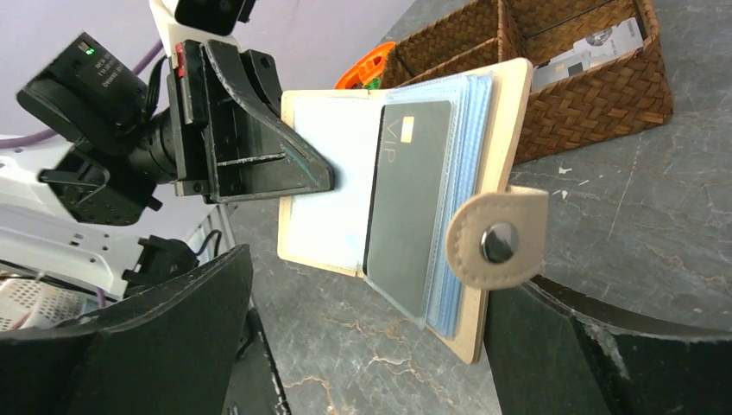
Depth-wise, along the approach, the brown woven wicker basket seen at 596,95 lies in front of the fingers by 0.16 m.
The distance from the fingertips to the card holder seen at 352,177 is 0.06 m.
The gap from the gripper tips to the dark grey credit card seen at 406,207 is around 0.03 m.
